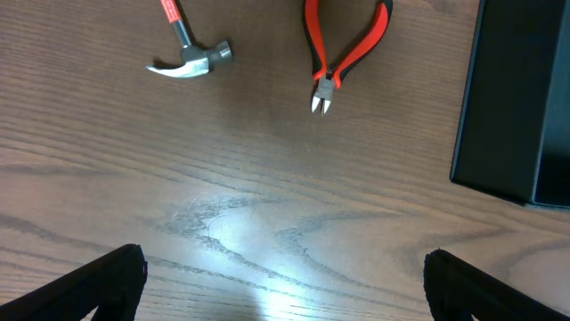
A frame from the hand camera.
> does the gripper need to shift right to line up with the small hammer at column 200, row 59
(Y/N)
N.
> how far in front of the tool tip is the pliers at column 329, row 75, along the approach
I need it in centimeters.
17.3cm.
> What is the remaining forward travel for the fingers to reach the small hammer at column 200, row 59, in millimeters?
164mm.
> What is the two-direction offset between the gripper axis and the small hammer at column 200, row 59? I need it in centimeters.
6.7cm to the left, then 4.5cm up.
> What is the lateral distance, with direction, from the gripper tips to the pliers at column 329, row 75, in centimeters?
3.5cm to the right.
